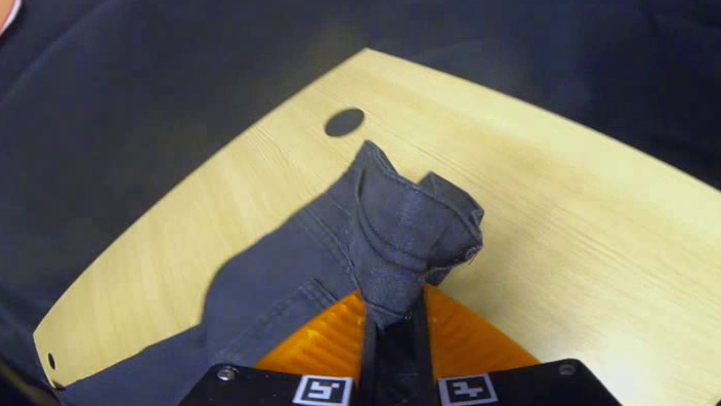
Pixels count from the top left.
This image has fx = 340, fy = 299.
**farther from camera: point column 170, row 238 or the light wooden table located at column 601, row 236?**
point column 170, row 238

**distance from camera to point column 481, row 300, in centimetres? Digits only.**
20.3

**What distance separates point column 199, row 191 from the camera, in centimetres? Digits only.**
38.4

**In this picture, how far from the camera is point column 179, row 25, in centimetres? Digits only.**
24.7

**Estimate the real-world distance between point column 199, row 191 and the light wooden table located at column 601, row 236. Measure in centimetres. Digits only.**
42.9

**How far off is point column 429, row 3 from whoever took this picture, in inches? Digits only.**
14.7

